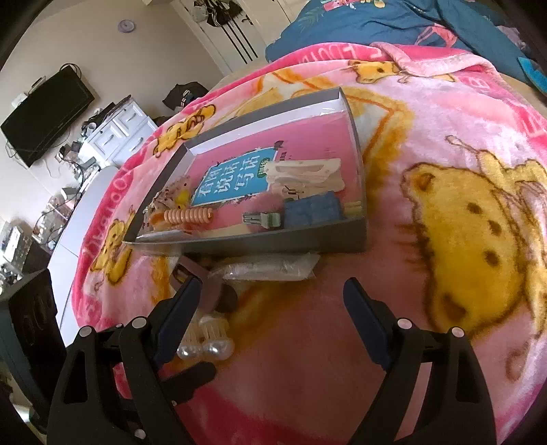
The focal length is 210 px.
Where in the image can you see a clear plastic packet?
(269, 270)

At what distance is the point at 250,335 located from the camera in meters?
0.139

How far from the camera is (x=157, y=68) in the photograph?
5.331ft

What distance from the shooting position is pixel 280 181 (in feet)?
0.595

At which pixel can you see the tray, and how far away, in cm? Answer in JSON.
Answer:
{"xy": [273, 239], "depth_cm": 14.5}

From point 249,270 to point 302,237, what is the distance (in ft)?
0.134

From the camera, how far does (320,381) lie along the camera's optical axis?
0.098 metres

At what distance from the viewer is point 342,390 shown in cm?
8.9

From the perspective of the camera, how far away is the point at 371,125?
21.4cm

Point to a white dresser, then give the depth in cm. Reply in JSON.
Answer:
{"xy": [116, 136], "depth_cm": 106.4}

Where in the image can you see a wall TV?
[44, 113]

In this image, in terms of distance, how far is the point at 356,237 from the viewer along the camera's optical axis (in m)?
0.129

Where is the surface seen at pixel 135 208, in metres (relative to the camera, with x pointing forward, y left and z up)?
(0.395, 0.304, 0.036)

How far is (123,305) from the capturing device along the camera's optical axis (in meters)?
0.222

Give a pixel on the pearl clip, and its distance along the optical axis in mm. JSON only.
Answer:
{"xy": [204, 346], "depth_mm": 124}

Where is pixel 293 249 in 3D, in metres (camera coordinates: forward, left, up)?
(0.152, -0.016, -0.017)

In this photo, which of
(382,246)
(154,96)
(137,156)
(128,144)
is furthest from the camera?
(154,96)

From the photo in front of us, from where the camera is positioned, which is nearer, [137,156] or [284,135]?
[284,135]

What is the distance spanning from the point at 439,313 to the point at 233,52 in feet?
11.784

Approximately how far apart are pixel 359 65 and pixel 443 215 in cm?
35.3

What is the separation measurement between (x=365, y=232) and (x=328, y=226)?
25 millimetres

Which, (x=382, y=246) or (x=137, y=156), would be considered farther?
(x=137, y=156)
